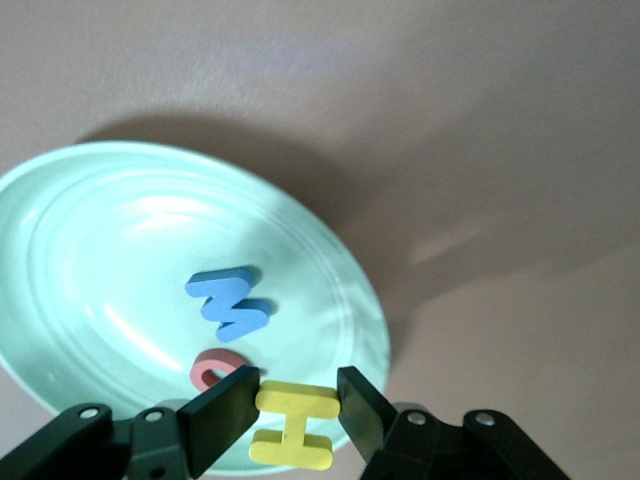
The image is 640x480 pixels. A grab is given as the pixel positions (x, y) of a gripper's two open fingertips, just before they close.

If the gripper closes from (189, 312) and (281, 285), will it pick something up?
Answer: Yes

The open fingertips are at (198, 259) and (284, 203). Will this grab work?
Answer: No

